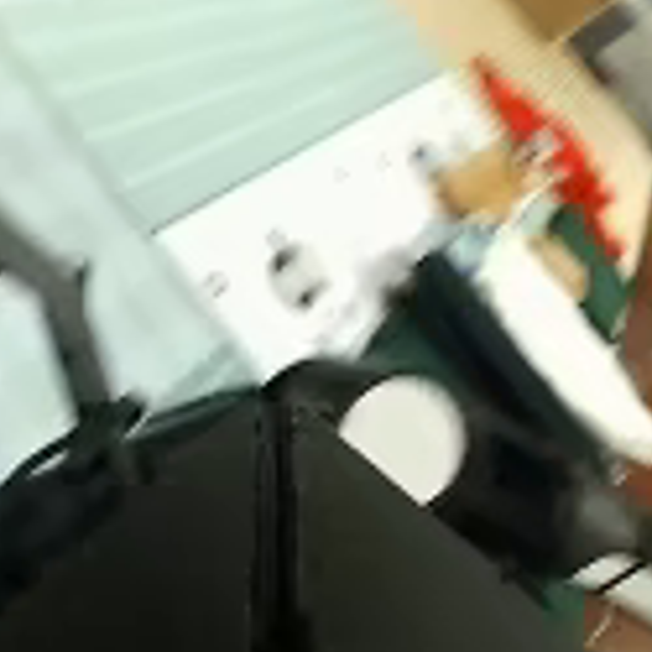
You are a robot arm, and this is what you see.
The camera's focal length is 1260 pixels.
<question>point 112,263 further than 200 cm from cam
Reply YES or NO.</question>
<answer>NO</answer>
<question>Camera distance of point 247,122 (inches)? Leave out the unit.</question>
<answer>51.6</answer>
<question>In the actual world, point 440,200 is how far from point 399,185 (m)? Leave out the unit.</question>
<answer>0.110</answer>
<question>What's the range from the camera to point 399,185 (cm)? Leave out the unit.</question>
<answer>158.8</answer>
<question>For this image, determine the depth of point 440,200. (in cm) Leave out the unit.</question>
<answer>167.9</answer>
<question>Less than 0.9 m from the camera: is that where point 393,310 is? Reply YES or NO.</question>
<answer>NO</answer>
